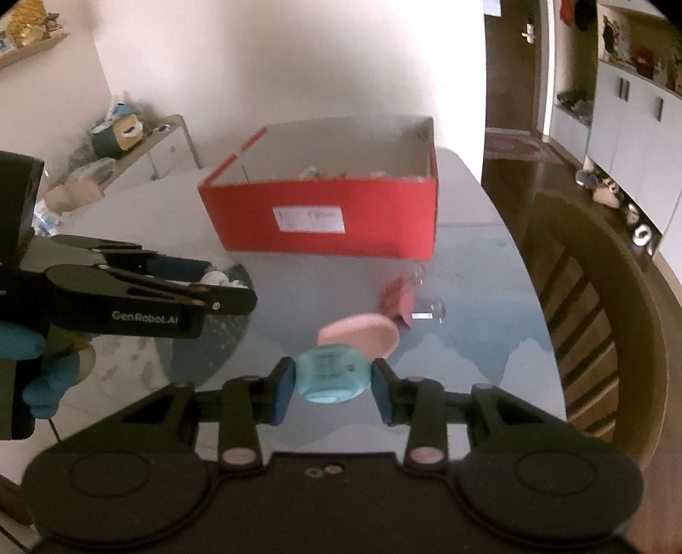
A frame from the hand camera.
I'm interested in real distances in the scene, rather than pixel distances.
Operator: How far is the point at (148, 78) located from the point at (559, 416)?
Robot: 1.568 metres
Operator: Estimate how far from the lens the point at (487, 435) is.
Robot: 0.070 metres
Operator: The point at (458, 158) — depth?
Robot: 0.505 metres
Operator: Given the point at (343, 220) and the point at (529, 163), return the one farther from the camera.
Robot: the point at (529, 163)
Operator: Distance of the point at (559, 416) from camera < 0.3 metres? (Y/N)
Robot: Y
